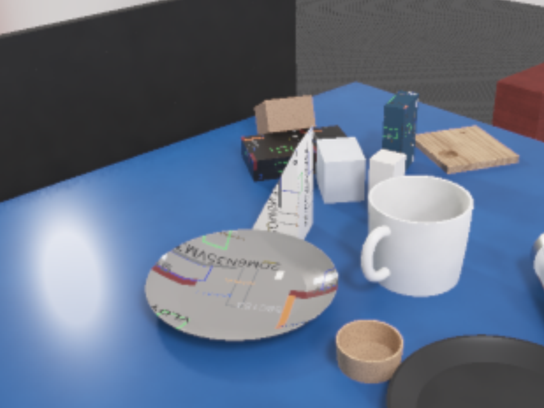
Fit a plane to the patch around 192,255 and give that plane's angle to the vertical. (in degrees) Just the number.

66

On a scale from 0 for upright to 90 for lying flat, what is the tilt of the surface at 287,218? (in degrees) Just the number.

0

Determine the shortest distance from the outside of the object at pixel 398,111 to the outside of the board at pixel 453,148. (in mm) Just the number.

22

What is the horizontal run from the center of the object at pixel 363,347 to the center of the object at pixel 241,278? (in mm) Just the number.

148

